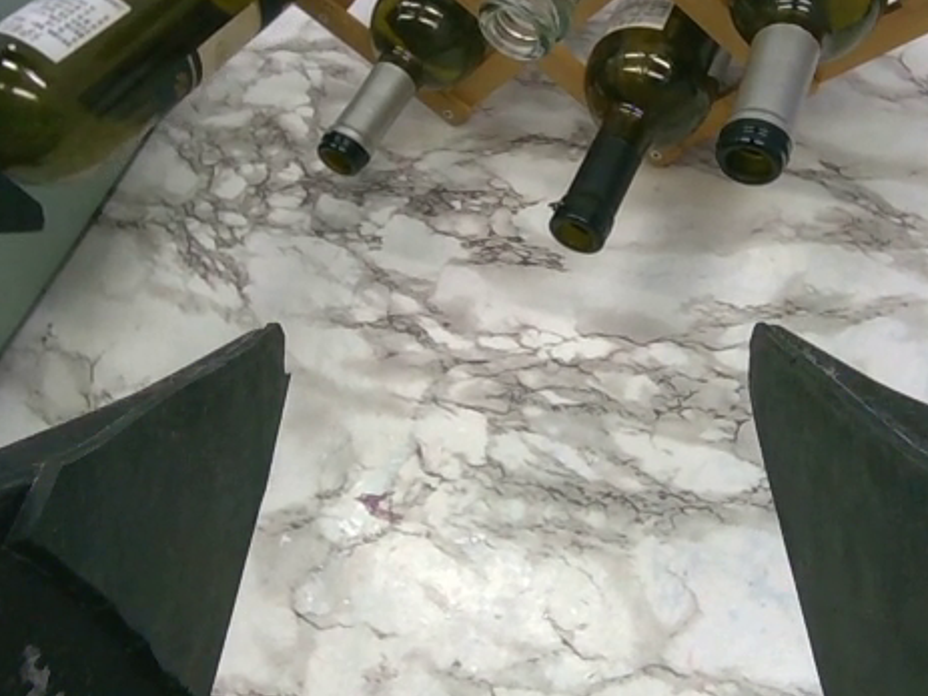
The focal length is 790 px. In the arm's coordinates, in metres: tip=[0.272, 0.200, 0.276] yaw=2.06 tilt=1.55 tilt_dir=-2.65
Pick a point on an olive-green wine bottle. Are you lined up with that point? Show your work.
Olive-green wine bottle: pixel (79, 73)
Spot straight below the gripper: (622, 648)
Gap right in the image ≈ -0.209 m
Gap up in the image ≈ 0.194 m
Image right, in the arm's axes = (cos(yaw), sin(yaw)) = (cos(2.06), sin(2.06)) = (-0.470, 0.883)
Image up, in the arm's axes = (-sin(yaw), cos(yaw)) = (-0.883, -0.470)
Move = gap right · image right + gap up · image up = -0.209 · (-0.470, 0.883) + 0.194 · (-0.883, -0.470) = (-0.073, -0.276) m
Goal = tip + move = (0.272, 0.200) + (-0.073, -0.276) = (0.199, -0.076) m
Distance to move = √((-0.073)² + (-0.276)²) = 0.285 m
Lined up (within 0.02 m)? 0.285 ≥ 0.02, so no
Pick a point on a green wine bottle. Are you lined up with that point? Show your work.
Green wine bottle: pixel (652, 87)
Spot straight below the gripper: (622, 648)
Gap right in the image ≈ 0.039 m
Gap up in the image ≈ 0.245 m
Image right, in the arm's axes = (cos(yaw), sin(yaw)) = (cos(2.06), sin(2.06)) = (-0.470, 0.883)
Image up, in the arm's axes = (-sin(yaw), cos(yaw)) = (-0.883, -0.470)
Move = gap right · image right + gap up · image up = 0.039 · (-0.470, 0.883) + 0.245 · (-0.883, -0.470) = (-0.235, -0.081) m
Goal = tip + move = (0.272, 0.200) + (-0.235, -0.081) = (0.037, 0.119) m
Distance to move = √((-0.235)² + (-0.081)²) = 0.249 m
Lined up (within 0.02 m)? 0.249 ≥ 0.02, so no
